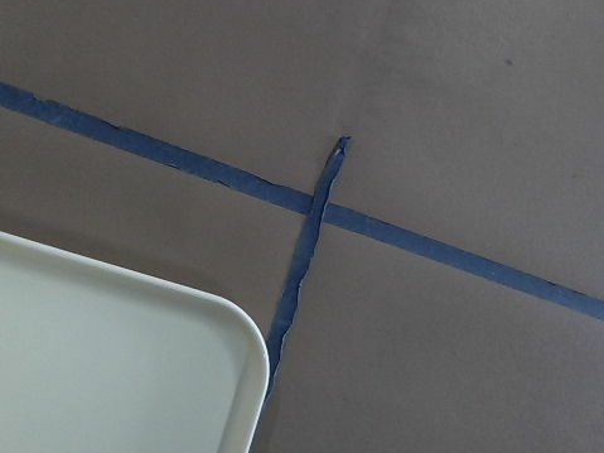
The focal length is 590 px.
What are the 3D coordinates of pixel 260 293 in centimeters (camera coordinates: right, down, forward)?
(-1.9, 3.1, 27.4)

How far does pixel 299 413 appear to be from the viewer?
27.7 cm

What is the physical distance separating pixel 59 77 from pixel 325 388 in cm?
18.7

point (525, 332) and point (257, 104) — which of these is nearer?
point (257, 104)

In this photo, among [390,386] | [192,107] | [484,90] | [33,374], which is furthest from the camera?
[484,90]

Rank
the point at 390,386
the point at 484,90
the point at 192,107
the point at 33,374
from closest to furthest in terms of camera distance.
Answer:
1. the point at 33,374
2. the point at 192,107
3. the point at 390,386
4. the point at 484,90

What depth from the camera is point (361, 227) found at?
0.290m

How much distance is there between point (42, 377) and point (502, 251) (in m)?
0.230

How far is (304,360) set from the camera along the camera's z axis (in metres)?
0.279

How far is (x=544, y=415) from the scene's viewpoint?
31.4 centimetres

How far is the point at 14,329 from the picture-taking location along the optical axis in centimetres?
24.3

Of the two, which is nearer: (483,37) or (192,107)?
(192,107)

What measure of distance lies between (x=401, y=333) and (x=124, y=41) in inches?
7.54

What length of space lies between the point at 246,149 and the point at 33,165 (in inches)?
3.70

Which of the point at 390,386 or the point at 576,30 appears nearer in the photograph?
the point at 390,386

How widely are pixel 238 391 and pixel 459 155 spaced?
16.2cm

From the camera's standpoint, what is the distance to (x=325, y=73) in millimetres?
288

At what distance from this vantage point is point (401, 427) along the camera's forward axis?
29.1 cm

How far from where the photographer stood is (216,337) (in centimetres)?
26.5

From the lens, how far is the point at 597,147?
33.1 cm

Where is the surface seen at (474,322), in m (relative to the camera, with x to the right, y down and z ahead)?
(0.088, 0.049, 0.305)

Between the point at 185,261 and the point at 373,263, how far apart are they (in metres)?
0.092

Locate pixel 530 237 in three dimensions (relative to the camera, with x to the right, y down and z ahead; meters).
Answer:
(0.121, 0.006, 0.316)
